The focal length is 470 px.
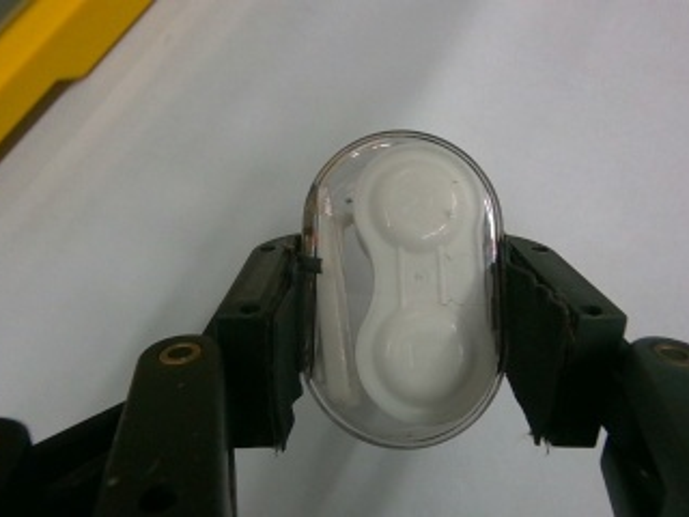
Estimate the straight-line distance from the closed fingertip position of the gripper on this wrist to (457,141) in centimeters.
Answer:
8.9

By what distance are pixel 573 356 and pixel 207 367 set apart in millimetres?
53

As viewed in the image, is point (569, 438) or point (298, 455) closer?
point (569, 438)

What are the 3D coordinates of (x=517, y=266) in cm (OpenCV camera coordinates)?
(3.2, 0.1, 8.6)

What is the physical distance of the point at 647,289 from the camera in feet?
0.53

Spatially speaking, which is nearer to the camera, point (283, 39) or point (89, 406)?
point (89, 406)

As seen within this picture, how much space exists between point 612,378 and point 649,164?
14.2cm

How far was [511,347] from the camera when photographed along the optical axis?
0.09 m

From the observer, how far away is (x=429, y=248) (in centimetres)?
8.2

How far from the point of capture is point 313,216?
89mm

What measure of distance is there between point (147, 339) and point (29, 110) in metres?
0.11

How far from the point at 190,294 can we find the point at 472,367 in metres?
0.11

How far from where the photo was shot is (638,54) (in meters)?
0.19

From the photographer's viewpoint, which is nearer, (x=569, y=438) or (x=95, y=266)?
(x=569, y=438)

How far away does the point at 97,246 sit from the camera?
0.552ft

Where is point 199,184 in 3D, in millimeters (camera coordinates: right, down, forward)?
(-54, -28, 175)

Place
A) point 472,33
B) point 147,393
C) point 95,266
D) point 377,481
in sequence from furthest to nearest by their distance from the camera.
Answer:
point 472,33
point 95,266
point 377,481
point 147,393

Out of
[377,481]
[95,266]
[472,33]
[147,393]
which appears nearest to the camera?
[147,393]

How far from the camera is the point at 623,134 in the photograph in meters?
0.18

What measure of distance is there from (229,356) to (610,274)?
0.14 metres

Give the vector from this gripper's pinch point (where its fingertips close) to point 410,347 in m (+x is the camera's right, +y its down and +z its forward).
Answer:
(-0.001, 0.007, -0.037)

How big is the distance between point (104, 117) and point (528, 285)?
0.569 ft

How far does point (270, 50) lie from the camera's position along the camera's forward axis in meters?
0.19

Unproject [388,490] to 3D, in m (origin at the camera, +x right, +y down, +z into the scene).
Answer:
(0.014, 0.071, 0.143)

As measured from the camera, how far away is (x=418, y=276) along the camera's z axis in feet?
0.27

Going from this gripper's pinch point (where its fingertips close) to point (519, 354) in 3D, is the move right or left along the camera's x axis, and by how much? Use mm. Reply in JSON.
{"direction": "right", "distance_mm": 19}

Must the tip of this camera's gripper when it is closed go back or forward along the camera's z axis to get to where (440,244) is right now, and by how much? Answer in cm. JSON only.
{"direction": "back", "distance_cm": 3.1}
